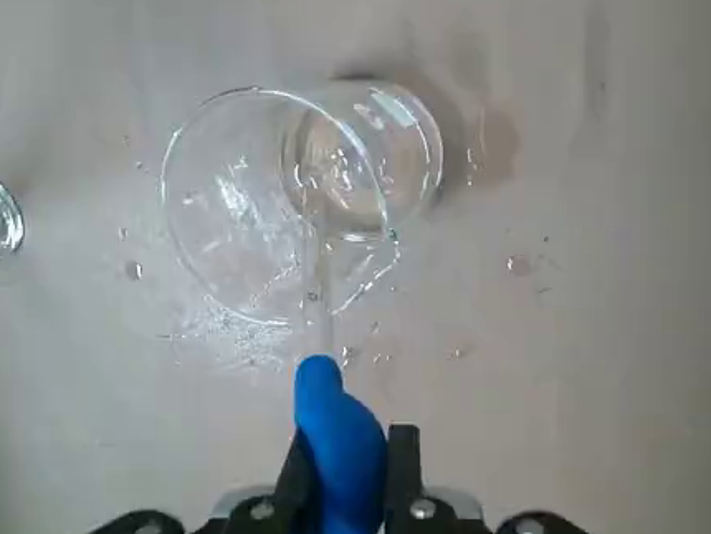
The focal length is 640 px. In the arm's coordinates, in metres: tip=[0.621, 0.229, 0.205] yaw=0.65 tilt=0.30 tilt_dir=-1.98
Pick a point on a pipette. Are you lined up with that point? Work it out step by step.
Pipette: at (341, 467)
Where the gripper would land: (477, 239)
Offset right in the picture ≈ 0.003 m
Offset up in the picture ≈ 0.013 m, ignoring height (the point only appears below the landing spot because of the viewpoint)
Picture right, in the arm's axes = (cos(yaw), sin(yaw)) = (cos(0.65), sin(0.65)) = (0.796, 0.605)
Picture up, in the arm's axes = (-sin(yaw), cos(yaw)) = (-0.605, 0.796)
Move = offset right × picture right + offset up × picture up = 0.003 × (0.796, 0.605) + 0.013 × (-0.605, 0.796) = (-0.005, 0.012) m
Target = tip + move = (0.621, 0.229) + (-0.005, 0.012) = (0.616, 0.241) m
Length of the move = √((-0.005)² + 0.012²) = 0.013 m
Lined up (within 0.02 m)? 0.013 < 0.02, so yes
